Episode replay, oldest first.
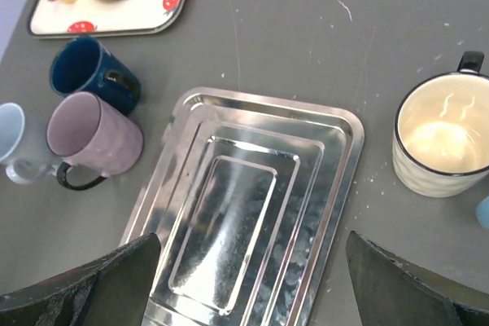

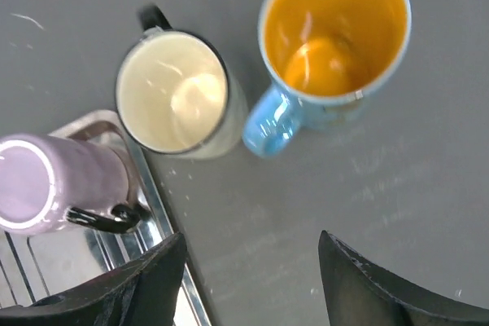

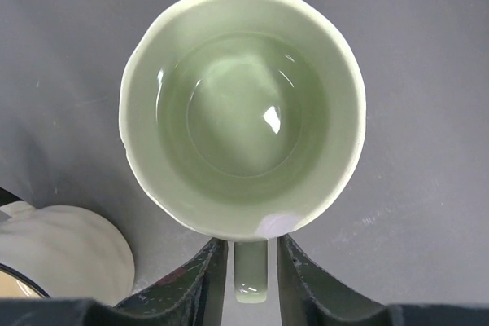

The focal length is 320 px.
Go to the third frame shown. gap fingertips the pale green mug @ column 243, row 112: 72 mm
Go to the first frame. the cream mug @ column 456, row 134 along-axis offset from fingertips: 171 mm
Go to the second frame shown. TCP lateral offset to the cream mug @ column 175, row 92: left 76 mm
